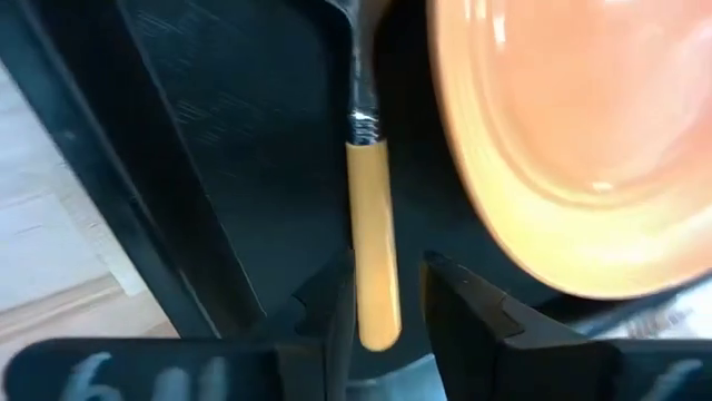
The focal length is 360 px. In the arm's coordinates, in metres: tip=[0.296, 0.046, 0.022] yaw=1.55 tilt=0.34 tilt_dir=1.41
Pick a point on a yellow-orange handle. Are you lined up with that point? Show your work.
Yellow-orange handle: pixel (372, 223)
Spot straight below the gripper: (373, 243)
Offset right in the image ≈ 0.000 m
Offset up in the image ≈ 0.006 m
Image right, in the arm's axes = (cos(yaw), sin(yaw)) = (cos(1.55), sin(1.55)) = (0.021, 1.000)
Image up, in the arm's axes = (-sin(yaw), cos(yaw)) = (-1.000, 0.021)
Move = offset right × image right + offset up × image up = 0.000 × (0.021, 1.000) + 0.006 × (-1.000, 0.021) = (-0.006, 0.000) m
Goal = tip + move = (0.296, 0.046) + (-0.006, 0.000) = (0.290, 0.046) m
Length of the move = √((-0.006)² + 0.000²) = 0.006 m
Lined up (within 0.02 m)? 0.006 < 0.02, so yes
